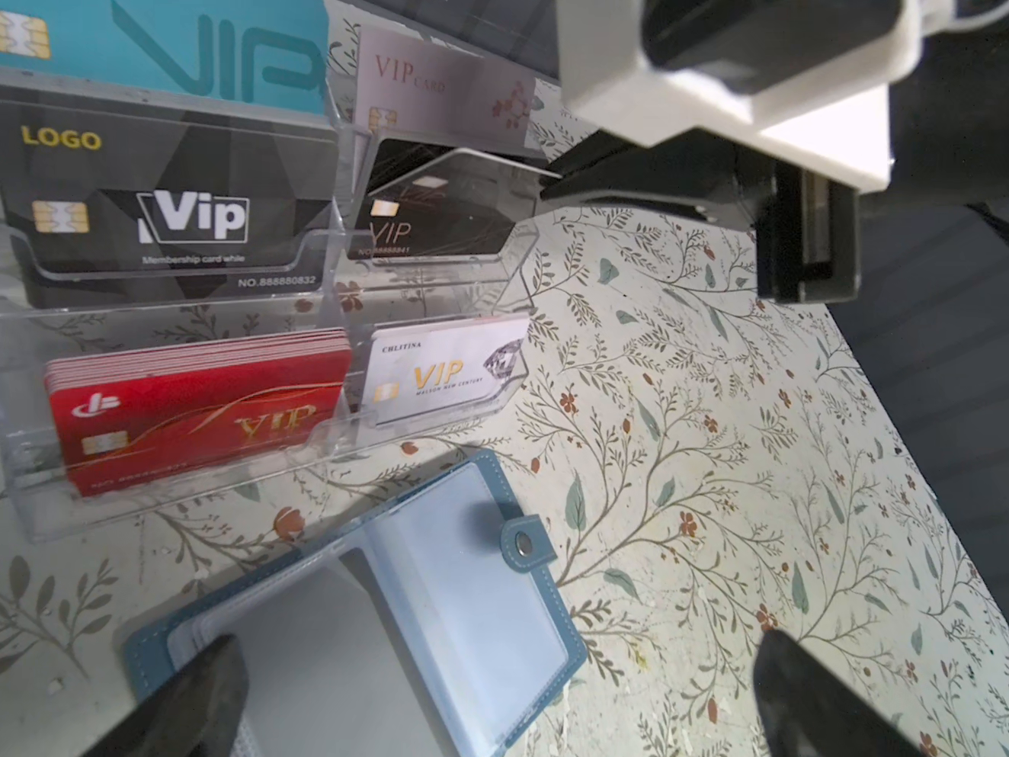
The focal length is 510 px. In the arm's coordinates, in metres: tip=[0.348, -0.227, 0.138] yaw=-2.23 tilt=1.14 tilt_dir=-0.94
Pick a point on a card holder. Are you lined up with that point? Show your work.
Card holder: pixel (408, 636)
Where the gripper would land if it went straight down: (323, 703)
Offset right in the image ≈ 0.028 m
Offset up in the image ≈ 0.022 m
Image right, in the arm's axes = (cos(yaw), sin(yaw)) = (cos(-2.23), sin(-2.23)) = (-0.612, -0.790)
Image up, in the arm's axes = (-sin(yaw), cos(yaw)) = (0.790, -0.612)
Move = offset right · image right + offset up · image up = 0.028 · (-0.612, -0.790) + 0.022 · (0.790, -0.612) = (0.000, -0.036) m
Goal = tip + move = (0.348, -0.227) + (0.000, -0.036) = (0.348, -0.263) m
Length of the move = √(0.000² + (-0.036)²) = 0.036 m
Lined up (within 0.02 m)? 0.036 ≥ 0.02, so no
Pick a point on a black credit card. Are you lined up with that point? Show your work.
Black credit card: pixel (158, 203)
Where the gripper would land if it went straight down: (323, 703)
Offset right in the image ≈ -0.088 m
Offset up in the image ≈ 0.115 m
Image right, in the arm's axes = (cos(yaw), sin(yaw)) = (cos(-2.23), sin(-2.23)) = (-0.612, -0.790)
Image up, in the arm's axes = (-sin(yaw), cos(yaw)) = (0.790, -0.612)
Move = offset right · image right + offset up · image up = -0.088 · (-0.612, -0.790) + 0.115 · (0.790, -0.612) = (0.145, -0.001) m
Goal = tip + move = (0.348, -0.227) + (0.145, -0.001) = (0.493, -0.228) m
Length of the move = √(0.145² + (-0.001)²) = 0.145 m
Lined up (within 0.02 m)? 0.145 ≥ 0.02, so no
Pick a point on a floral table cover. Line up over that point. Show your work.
Floral table cover: pixel (697, 441)
Where the gripper would land if it went straight down: (323, 703)
Offset right in the image ≈ 0.244 m
Offset up in the image ≈ 0.156 m
Image right, in the arm's axes = (cos(yaw), sin(yaw)) = (cos(-2.23), sin(-2.23)) = (-0.612, -0.790)
Image up, in the arm's axes = (-sin(yaw), cos(yaw)) = (0.790, -0.612)
Move = offset right · image right + offset up · image up = 0.244 · (-0.612, -0.790) + 0.156 · (0.790, -0.612) = (-0.026, -0.288) m
Goal = tip + move = (0.348, -0.227) + (-0.026, -0.288) = (0.322, -0.515) m
Length of the move = √((-0.026)² + (-0.288)²) = 0.289 m
Already lined up (within 0.02 m)? 0.289 ≥ 0.02, so no
